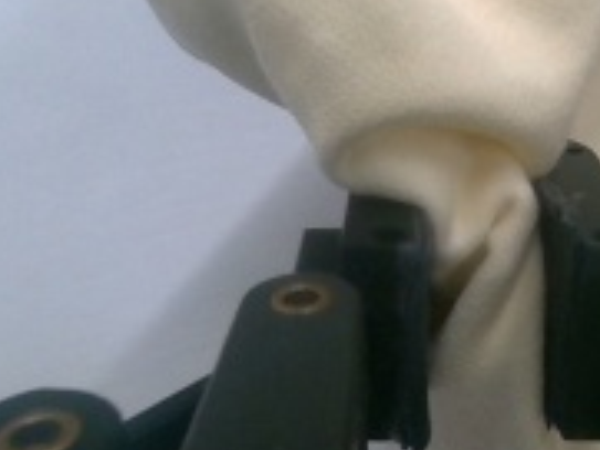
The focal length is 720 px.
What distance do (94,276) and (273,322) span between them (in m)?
0.123

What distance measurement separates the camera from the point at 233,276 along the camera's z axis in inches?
7.52

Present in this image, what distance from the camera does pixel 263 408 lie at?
6.4 cm

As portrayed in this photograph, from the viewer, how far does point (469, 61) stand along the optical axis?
8.4 cm

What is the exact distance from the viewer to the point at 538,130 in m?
0.089

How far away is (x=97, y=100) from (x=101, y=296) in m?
0.057

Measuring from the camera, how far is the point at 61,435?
6.5cm

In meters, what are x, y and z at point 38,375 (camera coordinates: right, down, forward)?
(-0.061, 0.036, 0.179)

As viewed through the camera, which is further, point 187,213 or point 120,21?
point 120,21

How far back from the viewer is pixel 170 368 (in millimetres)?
180

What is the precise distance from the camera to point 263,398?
0.214 feet

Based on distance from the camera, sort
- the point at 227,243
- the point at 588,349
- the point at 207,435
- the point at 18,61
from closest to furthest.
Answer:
the point at 207,435
the point at 588,349
the point at 227,243
the point at 18,61

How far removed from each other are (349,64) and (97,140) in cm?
13.5

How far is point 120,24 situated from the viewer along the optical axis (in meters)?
0.222

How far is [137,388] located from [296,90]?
11.0 cm

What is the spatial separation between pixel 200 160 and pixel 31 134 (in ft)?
0.146

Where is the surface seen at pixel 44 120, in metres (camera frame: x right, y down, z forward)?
(-0.067, -0.028, 0.208)

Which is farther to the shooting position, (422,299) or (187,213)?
(187,213)

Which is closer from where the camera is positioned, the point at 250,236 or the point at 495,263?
the point at 495,263

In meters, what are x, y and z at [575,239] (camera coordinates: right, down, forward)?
(0.032, 0.002, 0.080)

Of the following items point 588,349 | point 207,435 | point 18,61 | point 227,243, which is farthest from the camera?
point 18,61

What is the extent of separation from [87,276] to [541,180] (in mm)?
129

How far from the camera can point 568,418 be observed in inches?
3.39
